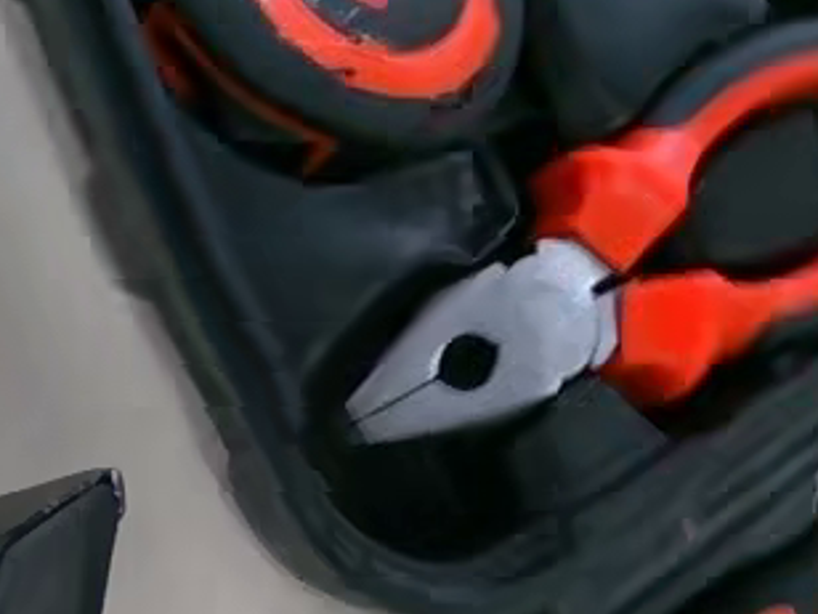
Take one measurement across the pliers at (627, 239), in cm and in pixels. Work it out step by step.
Real size ~ 4.2 cm
Edge pixels: (584, 146), (695, 387)
Size in pixels = sqrt((695 - 584)**2 + (387 - 146)**2) = 265 px
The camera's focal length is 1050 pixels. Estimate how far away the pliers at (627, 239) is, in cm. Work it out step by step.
Distance from the camera = focal length * real size / size in pixels = 1050 * 4.2 / 265 = 16.6 cm
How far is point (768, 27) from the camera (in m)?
0.184
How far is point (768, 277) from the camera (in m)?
0.185
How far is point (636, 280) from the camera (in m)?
0.167
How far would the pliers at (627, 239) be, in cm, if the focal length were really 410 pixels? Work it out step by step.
Distance from the camera = focal length * real size / size in pixels = 410 * 4.2 / 265 = 6.5 cm
